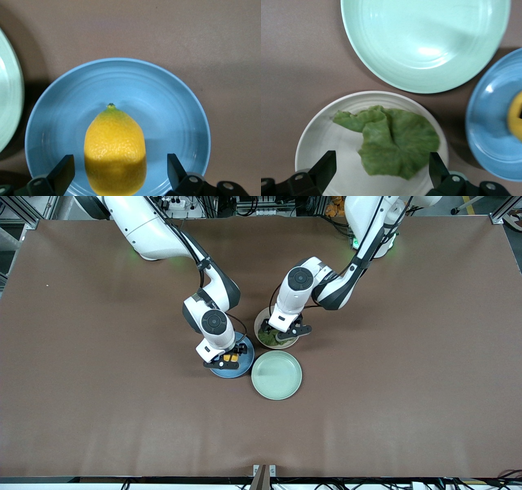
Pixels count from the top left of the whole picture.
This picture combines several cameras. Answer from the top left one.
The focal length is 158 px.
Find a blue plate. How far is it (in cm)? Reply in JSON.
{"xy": [171, 106], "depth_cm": 17.0}
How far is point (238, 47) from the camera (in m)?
0.173
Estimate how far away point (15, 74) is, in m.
0.151
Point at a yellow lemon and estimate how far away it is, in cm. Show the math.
Position in the image: (115, 155)
Opposite edges: (84, 149), (145, 149)
Span in pixels = 145 - 84 = 61 px
Physical span ≈ 5.5 cm
Distance = focal length * physical span / span in pixels = 158 * 5.5 / 61 = 14.2 cm
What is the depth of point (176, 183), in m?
0.117
